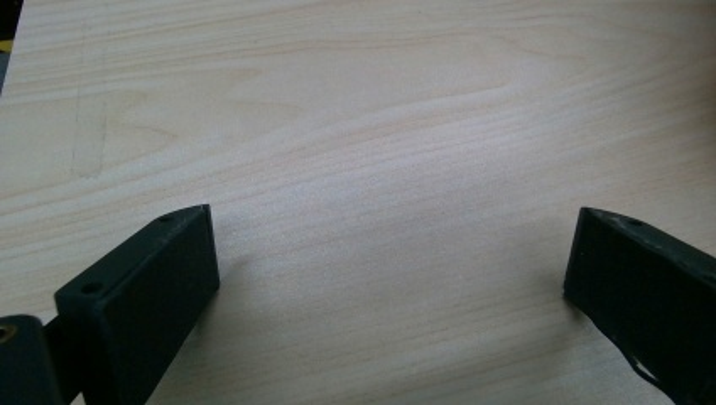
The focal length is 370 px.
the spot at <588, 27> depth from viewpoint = 144 millimeters
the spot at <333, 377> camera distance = 90 millimeters
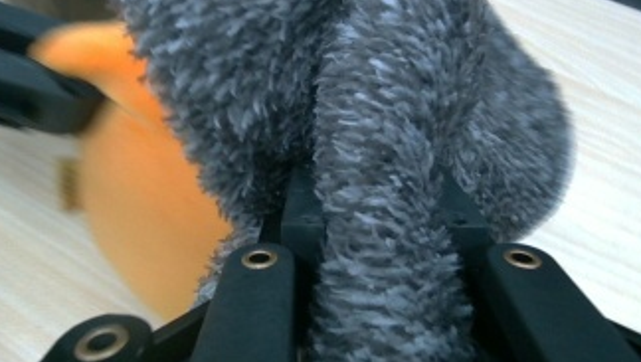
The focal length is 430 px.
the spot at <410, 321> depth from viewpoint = 66 millimeters
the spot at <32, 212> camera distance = 236 millimeters
